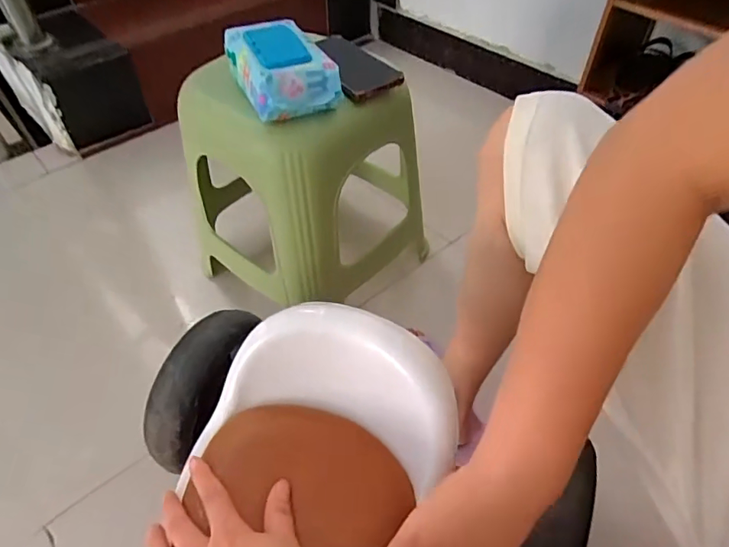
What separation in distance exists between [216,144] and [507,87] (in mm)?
971

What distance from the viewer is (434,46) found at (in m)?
1.411

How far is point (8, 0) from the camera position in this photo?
101.1cm

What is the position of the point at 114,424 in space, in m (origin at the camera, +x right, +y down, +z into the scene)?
(-0.438, 0.265, 0.848)

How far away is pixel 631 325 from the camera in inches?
11.05

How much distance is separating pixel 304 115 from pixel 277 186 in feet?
0.327

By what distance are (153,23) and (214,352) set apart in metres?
1.008

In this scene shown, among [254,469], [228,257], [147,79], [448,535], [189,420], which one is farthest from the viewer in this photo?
[147,79]

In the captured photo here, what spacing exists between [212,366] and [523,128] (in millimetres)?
405

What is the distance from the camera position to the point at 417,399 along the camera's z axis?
13.81 inches

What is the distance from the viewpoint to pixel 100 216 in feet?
4.333

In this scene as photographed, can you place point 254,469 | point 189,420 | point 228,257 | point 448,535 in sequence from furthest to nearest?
point 228,257, point 189,420, point 254,469, point 448,535

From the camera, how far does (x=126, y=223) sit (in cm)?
136.2

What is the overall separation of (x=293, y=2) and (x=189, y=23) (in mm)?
316

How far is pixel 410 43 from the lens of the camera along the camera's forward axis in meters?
1.473

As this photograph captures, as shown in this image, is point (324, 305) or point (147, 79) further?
point (147, 79)

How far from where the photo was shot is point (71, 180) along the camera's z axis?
1.229 m

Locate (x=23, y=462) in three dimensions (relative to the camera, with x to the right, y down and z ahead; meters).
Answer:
(-0.552, 0.307, 0.781)

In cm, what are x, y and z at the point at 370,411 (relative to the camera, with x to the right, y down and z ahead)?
(0.5, 11.1, 38.6)

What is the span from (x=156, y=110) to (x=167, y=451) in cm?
90.8

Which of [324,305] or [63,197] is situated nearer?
[324,305]

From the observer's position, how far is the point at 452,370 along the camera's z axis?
608 mm
